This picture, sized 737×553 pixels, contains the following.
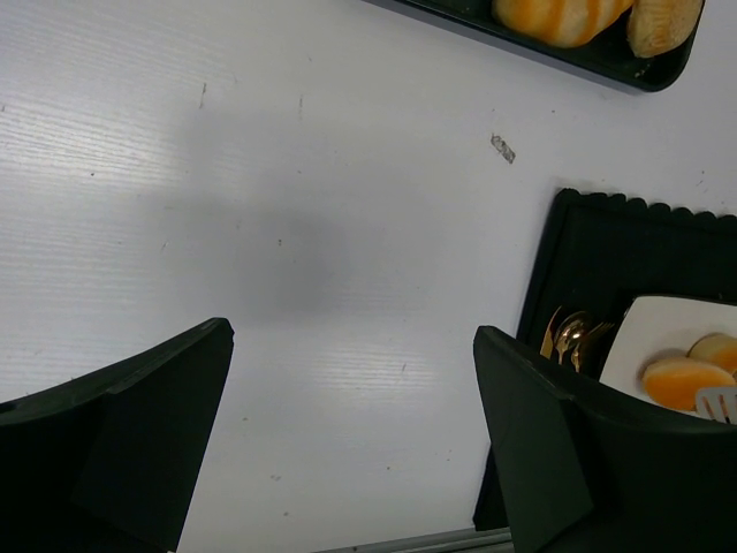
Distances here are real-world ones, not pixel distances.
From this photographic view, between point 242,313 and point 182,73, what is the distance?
0.17 m

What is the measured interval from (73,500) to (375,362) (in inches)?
12.64

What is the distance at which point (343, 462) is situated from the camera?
40.0 centimetres

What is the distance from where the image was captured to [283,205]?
0.33m

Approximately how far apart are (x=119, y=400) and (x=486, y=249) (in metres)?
0.35

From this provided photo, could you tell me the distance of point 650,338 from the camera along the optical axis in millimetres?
480

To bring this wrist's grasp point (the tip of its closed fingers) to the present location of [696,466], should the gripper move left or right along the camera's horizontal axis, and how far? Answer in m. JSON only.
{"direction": "right", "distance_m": 0.043}

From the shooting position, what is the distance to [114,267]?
0.30 meters

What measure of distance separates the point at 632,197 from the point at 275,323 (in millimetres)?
367

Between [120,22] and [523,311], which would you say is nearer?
[120,22]

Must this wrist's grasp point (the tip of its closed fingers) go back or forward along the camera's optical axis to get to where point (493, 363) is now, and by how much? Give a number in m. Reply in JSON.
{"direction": "back", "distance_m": 0.021}

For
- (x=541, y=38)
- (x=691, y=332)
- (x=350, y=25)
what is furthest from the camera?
(x=691, y=332)

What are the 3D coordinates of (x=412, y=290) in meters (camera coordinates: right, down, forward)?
(0.037, 0.009, 0.382)

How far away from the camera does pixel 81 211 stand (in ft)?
0.93

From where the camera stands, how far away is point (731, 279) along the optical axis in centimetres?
51.9

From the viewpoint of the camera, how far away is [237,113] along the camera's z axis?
0.30 meters

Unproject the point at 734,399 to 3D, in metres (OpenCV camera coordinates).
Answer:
(0.365, 0.118, 0.447)

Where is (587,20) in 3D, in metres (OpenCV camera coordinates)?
(0.167, -0.198, 0.340)

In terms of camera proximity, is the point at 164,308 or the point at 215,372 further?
the point at 164,308

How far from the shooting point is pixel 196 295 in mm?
320

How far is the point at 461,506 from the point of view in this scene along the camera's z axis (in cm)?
46.6

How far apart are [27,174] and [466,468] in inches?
17.23

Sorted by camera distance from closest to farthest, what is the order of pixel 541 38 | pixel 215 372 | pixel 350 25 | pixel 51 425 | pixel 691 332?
pixel 51 425, pixel 215 372, pixel 350 25, pixel 541 38, pixel 691 332

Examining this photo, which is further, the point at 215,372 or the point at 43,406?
the point at 215,372

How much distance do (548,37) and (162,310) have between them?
13.92 inches

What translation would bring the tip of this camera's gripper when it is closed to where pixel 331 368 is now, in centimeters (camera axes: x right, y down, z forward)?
(-2.5, 5.5, 22.2)

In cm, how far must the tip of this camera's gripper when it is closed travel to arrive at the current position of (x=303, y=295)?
20.4
